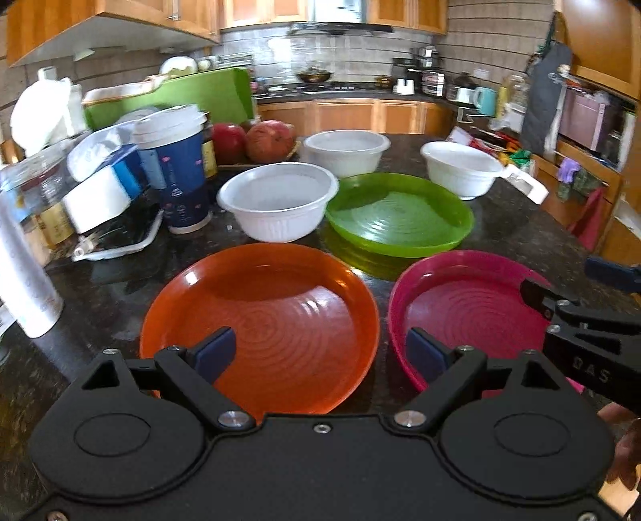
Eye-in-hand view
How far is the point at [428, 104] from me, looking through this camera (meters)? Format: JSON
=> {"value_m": 2.42}
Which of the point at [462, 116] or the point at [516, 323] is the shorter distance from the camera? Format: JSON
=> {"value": "point at [516, 323]"}
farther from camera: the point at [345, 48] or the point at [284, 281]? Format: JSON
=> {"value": "point at [345, 48]"}
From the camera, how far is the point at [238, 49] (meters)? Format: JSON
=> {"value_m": 2.31}
